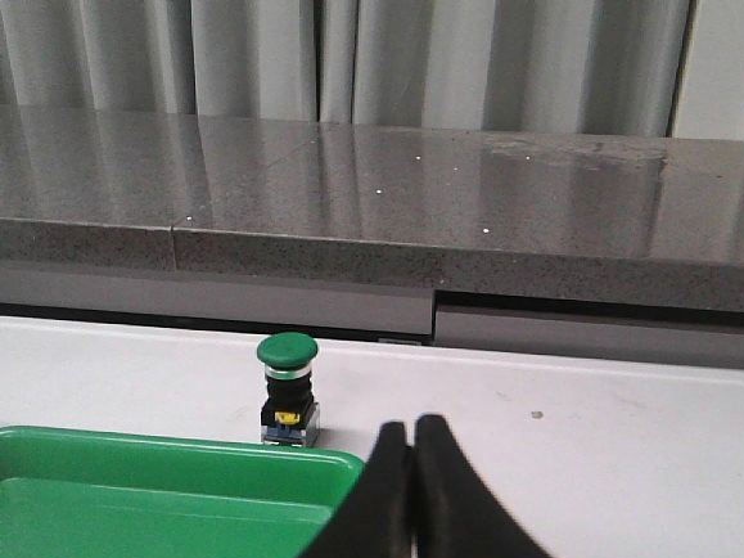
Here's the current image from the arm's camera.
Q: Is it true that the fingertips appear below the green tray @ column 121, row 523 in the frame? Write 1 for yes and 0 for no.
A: 0
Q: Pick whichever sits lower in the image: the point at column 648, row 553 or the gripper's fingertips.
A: the point at column 648, row 553
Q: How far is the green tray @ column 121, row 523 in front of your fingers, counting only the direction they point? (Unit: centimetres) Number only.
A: 19.2
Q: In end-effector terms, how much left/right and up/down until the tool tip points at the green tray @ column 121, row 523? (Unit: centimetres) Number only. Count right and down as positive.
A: (-16.5, 17.6)
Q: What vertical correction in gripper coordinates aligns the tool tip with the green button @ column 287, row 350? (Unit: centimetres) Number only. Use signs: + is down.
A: 10.1
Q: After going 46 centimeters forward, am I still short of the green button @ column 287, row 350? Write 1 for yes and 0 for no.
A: 0
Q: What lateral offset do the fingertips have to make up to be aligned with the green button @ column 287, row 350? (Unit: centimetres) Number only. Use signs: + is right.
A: -8.0
